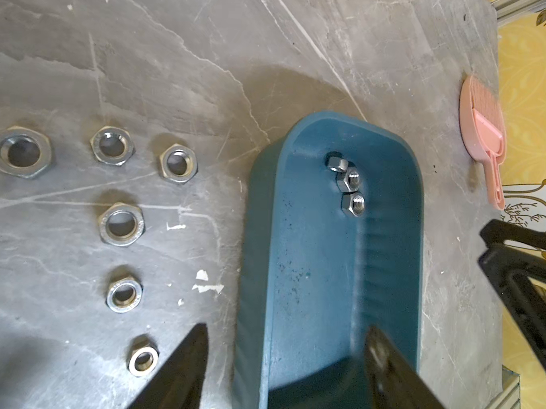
(1) Which side would I find the hex nut at pixel x=112, y=140 on relative to my fingers, left or right?
Solution: Left
(2) Which side of the fingers is the small nut at pixel x=179, y=158 on, and how far over in mm?
Solution: Left: 72 mm
(3) Teleop question: on the wrist feed, do I drive up or down to aim at the hex nut at pixel x=112, y=140?
Solution: Up
(4) From the camera's perspective on the wrist, up or down to point at the small nut at pixel x=179, y=158?
Solution: Up
(5) What distance is the small nut at pixel x=179, y=158 from the camera at in mm?
Solution: ~190 mm
(6) Would the hex nut at pixel x=112, y=140 remain out ahead of the end effector after it moves 44 mm forward? Return a boolean.
Solution: True
